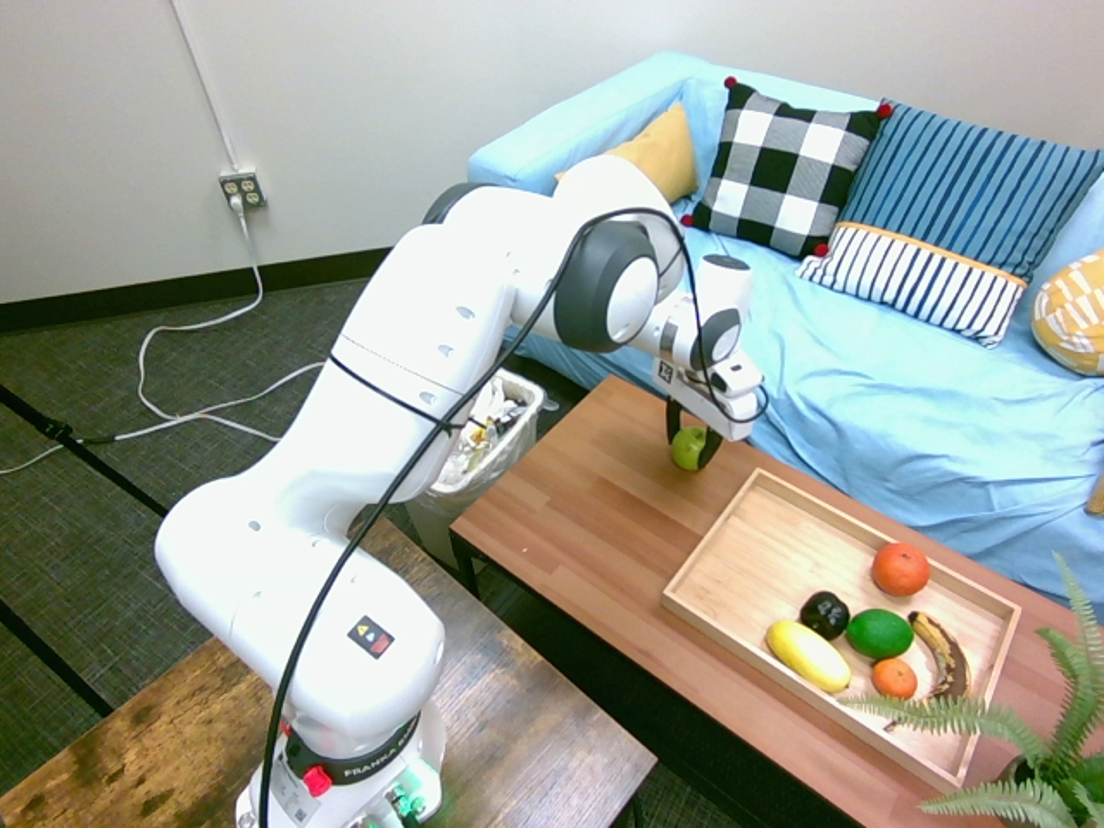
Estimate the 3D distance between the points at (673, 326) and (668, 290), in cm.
18.9
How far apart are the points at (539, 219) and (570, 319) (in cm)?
8.5
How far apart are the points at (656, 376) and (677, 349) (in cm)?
24.0
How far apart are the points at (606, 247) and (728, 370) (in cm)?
52.1
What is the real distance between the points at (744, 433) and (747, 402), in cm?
5.1
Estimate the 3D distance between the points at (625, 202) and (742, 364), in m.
0.467
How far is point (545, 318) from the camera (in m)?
0.536
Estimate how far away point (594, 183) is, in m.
0.596
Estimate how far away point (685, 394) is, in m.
1.071
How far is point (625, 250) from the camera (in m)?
0.508
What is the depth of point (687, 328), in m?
0.873
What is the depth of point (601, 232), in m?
0.516
